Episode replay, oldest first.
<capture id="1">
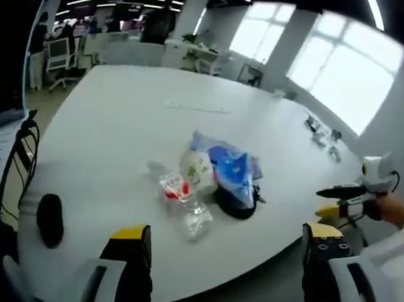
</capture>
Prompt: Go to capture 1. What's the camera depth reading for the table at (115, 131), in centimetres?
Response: 41.3 cm

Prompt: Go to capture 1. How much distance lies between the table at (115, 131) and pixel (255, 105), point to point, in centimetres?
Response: 82.0 cm

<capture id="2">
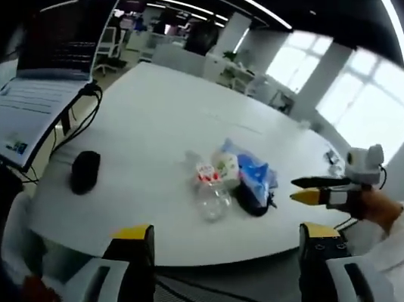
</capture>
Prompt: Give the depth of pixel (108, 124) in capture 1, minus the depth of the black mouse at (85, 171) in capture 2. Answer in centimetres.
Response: 16.3 cm

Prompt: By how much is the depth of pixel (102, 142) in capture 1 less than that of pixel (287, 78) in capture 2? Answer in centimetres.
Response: 290.9 cm

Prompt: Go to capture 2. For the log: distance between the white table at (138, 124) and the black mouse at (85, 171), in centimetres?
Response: 24.2 cm

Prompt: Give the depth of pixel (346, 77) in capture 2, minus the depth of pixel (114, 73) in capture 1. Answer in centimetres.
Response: 102.1 cm

